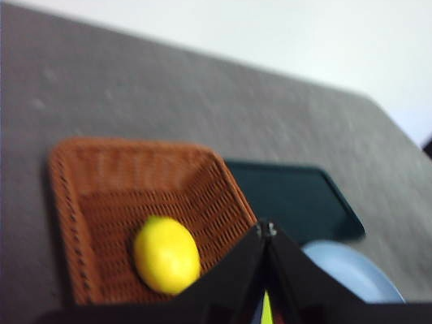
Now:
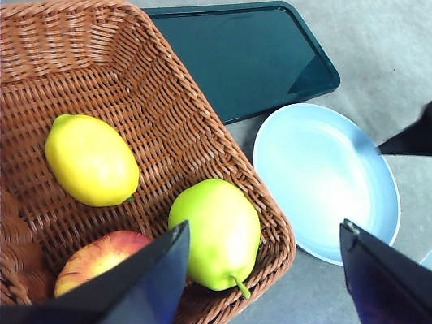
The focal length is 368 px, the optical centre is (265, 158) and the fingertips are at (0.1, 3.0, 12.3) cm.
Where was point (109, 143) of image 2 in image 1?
[185, 241]
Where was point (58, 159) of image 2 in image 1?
[147, 247]
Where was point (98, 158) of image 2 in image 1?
[176, 251]
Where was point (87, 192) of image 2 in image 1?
[161, 276]
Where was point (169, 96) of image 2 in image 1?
[228, 218]
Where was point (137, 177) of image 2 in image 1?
[198, 273]
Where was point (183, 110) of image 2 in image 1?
[238, 229]
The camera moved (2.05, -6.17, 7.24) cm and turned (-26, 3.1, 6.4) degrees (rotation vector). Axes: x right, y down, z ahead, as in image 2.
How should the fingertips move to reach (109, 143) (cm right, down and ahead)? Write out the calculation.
In image 1: (185, 241)
Lens distortion: small
Corrected for the turn = (185, 241) rotated by (26, -3.1, -6.4) degrees = (164, 81)
Parallax in y = 81 − 143 = -62 px
Pixels from centre = 81 − 158 = -77 px
Depth = (focal length × move down − pixels from centre × move ahead) / parallax = (368 × (-6.17) − (-77) × 7.24) / (-62) = (-2270.56 − (-557.48)) / (-62) = -1713.08 / (-62) = 27.6 cm
Right of the camera = (x − centre x) × depth / focal length = (109 − 265) × 27.6 / 368 = -11.7 cm
Down from the camera = (y − centre y) × depth / focal length = (143 − 158) × 27.6 / 368 = -1.1 cm
From the fingertips = (right, down, depth) − fingertips = (-11.7, -1.1, 27.6) − (0.1, 3.0, 12.3) = (-11.8, -4.1, 15.3) cm
Between the fingers? no
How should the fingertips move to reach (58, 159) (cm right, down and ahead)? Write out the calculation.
In image 1: (147, 247)
Lens distortion: small
Corrected for the turn = (147, 247) rotated by (26, -3.1, -6.4) degrees = (127, 91)
Parallax in x = 127 − 58 = 69 px
Pixels from centre = 127 − 265 = -138 px
Depth = (focal length × move right − pixels from centre × move ahead) / parallax = (368 × 2.05 − (-138) × 7.24) / 69 = (754.4 − (-999.12)) / 69 = 1753.52 / 69 = 25.4 cm
Right of the camera = (x − centre x) × depth / focal length = (58 − 265) × 25.4 / 368 = -14.3 cm
Down from the camera = (y − centre y) × depth / focal length = (159 − 158) × 25.4 / 368 = 0.1 cm
From the fingertips = (right, down, depth) − fingertips = (-14.3, 0.1, 25.4) − (0.1, 3.0, 12.3) = (-14.4, -2.9, 13.1) cm
Between the fingers? no
